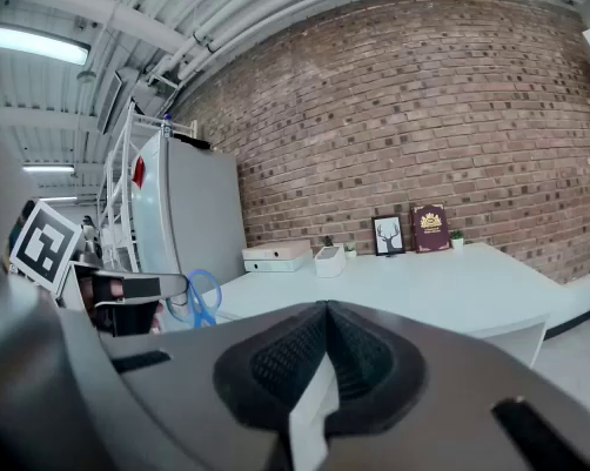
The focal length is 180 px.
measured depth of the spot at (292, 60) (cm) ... 95
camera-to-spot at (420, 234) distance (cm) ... 70
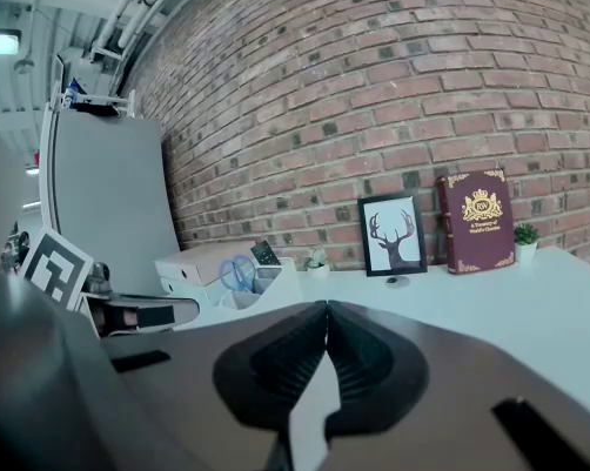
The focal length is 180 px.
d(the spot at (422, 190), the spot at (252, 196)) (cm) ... 53
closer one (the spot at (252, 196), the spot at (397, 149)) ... spot at (397, 149)
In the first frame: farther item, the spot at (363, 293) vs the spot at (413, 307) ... spot at (363, 293)
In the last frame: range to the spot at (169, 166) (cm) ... 85
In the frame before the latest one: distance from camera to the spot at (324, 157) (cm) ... 95
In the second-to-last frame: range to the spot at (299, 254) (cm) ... 95
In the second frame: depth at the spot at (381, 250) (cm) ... 41
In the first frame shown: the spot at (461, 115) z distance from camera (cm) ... 53
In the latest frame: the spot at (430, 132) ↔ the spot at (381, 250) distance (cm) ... 33
